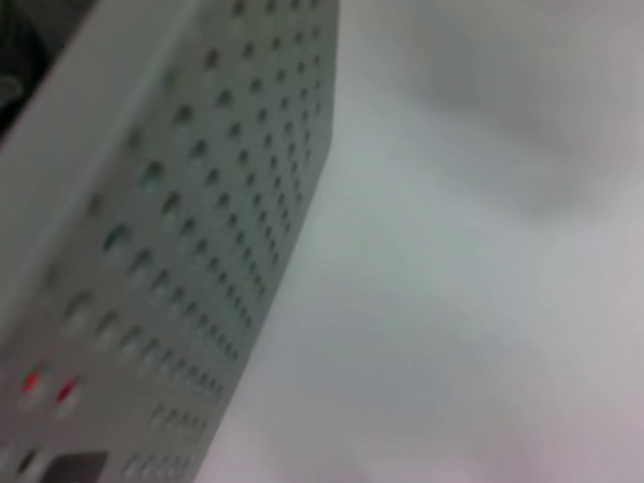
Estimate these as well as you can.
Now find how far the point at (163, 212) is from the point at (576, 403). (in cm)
Just about 15.6cm.
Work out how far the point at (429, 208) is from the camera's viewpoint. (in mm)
The point at (429, 208) sits about 221mm away.
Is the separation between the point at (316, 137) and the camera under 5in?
No
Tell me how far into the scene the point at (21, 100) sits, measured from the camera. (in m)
0.205m, roughly.
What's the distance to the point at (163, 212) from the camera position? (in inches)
3.7in.
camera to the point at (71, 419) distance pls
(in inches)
The camera is 3.6in from the point at (71, 419).
